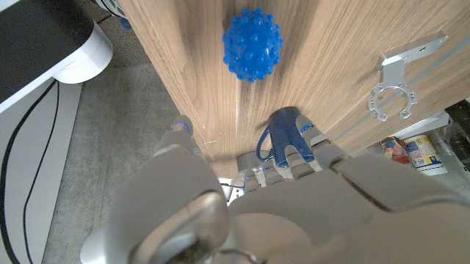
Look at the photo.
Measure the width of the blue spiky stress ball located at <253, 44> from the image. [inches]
Probably around 2.2 in.
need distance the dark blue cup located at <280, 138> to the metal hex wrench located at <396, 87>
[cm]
Around 18.7 cm.
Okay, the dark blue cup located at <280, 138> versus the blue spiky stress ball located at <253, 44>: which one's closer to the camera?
The closer one is the blue spiky stress ball.
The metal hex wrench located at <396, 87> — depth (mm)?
About 249 mm from the camera.
